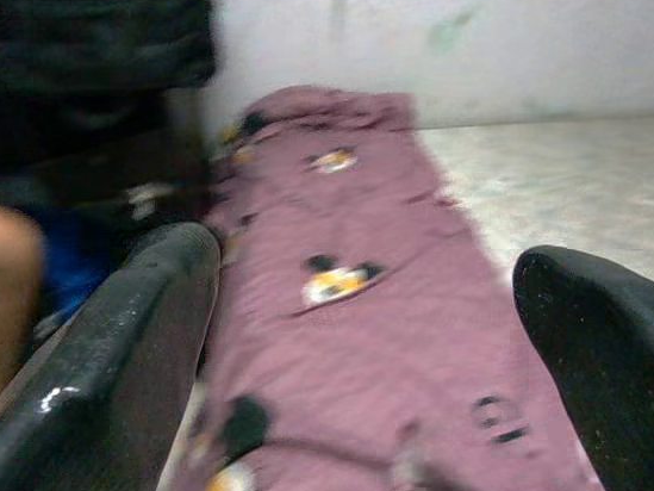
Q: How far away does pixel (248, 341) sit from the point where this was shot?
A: 65.4 centimetres
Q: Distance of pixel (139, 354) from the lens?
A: 6.5 centimetres
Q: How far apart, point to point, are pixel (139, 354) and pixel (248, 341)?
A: 60.6 centimetres
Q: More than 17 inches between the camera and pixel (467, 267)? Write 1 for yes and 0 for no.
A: 1
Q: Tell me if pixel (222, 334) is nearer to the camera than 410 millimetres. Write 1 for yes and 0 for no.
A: 0
